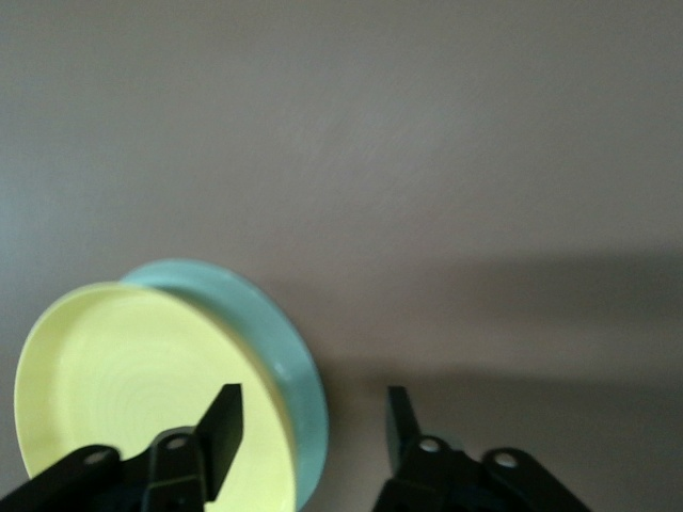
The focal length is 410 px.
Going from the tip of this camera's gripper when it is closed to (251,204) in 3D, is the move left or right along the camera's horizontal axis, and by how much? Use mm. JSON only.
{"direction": "left", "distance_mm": 40}

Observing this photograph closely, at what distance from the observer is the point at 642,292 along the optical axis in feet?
0.566

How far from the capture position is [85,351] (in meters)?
0.260

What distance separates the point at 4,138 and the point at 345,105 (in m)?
0.246

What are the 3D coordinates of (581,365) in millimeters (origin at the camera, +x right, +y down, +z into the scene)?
(106, 48, 183)

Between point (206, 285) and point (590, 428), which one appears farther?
point (206, 285)

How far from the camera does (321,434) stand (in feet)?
0.720

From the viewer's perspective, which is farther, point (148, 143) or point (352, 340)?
point (148, 143)

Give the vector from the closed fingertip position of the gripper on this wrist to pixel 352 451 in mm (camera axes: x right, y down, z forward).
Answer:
(15, 46, 60)

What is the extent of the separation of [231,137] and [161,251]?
0.082 m

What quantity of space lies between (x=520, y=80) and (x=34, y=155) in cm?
30.0

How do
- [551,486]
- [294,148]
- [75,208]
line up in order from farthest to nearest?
[75,208]
[294,148]
[551,486]

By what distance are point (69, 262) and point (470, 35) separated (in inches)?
10.92

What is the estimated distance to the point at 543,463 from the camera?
19.3cm

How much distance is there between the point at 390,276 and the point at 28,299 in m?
0.263

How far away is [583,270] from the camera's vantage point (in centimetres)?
17.9

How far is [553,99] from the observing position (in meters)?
0.175

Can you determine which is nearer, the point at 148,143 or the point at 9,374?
the point at 148,143

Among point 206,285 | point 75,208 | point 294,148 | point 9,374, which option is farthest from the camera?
point 9,374

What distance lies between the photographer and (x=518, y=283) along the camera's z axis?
0.188 metres

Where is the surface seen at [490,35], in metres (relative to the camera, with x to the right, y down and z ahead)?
(0.064, -0.098, 0.180)

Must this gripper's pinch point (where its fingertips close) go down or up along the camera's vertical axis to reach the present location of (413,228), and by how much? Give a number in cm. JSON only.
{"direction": "up", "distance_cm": 7.4}

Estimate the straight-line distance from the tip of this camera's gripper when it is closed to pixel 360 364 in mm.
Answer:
56

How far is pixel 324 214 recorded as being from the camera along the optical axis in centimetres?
21.3

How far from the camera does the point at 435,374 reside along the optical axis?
0.670 feet

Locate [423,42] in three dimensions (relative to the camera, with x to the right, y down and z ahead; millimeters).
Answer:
(36, -99, 189)

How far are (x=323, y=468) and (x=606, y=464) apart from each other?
140 mm
